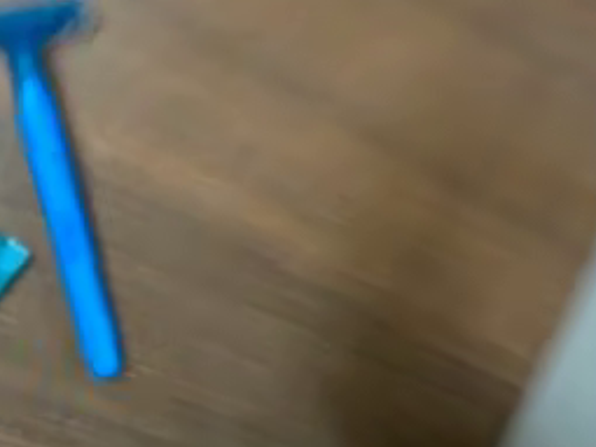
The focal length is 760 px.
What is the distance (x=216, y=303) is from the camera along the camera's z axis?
0.820ft

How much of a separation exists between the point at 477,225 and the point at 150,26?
131 millimetres

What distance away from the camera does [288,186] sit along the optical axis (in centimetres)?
25.3

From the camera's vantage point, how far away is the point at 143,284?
24.4 centimetres

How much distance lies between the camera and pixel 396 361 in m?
0.268

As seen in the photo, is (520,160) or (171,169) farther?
(520,160)

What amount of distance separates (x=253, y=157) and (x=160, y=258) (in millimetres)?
44

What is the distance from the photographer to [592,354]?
0.856 ft

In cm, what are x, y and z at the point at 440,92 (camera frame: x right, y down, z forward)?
(4.9, -4.5, 26.3)

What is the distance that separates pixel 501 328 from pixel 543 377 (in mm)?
25

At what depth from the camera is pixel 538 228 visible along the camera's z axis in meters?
0.277

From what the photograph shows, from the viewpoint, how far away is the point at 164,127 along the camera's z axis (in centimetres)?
24.1

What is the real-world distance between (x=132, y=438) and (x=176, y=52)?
12.5 cm

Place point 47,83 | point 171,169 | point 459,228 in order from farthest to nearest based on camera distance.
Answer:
point 459,228, point 171,169, point 47,83

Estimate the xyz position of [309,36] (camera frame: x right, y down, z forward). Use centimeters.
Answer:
(0.4, -6.1, 25.0)

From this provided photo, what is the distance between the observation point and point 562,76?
27.4cm

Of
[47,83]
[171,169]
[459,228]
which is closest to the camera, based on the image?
[47,83]

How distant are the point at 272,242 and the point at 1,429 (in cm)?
10.3

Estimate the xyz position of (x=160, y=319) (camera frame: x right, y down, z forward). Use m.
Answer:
(-0.044, 0.031, 0.246)

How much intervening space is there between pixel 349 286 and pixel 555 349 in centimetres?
8.4

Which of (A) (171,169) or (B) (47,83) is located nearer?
(B) (47,83)

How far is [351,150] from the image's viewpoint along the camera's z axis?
0.842 ft

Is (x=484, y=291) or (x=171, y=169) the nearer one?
(x=171, y=169)
